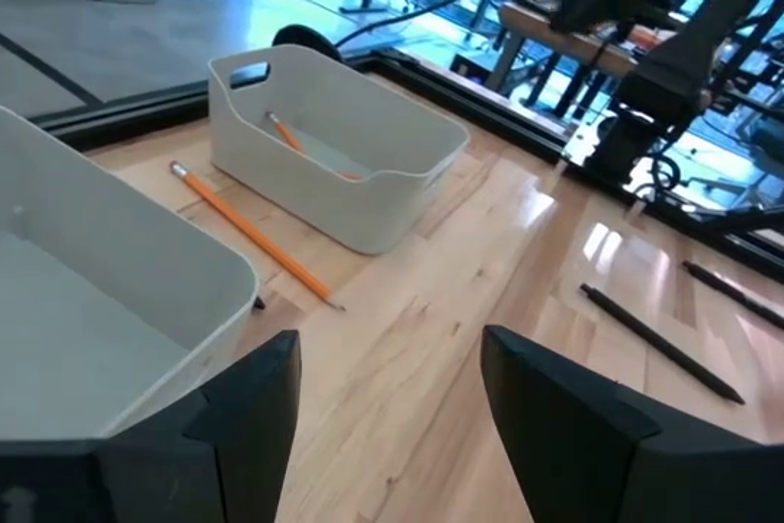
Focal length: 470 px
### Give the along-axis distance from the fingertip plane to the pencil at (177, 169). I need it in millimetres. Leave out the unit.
284

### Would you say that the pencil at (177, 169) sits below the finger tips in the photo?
no

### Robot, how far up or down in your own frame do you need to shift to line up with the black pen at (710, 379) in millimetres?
down: 155

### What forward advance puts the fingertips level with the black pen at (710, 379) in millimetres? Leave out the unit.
221

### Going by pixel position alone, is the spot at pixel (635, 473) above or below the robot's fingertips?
below

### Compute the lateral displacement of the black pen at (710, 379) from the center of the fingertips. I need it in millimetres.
right: 278

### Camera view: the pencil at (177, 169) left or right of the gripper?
left

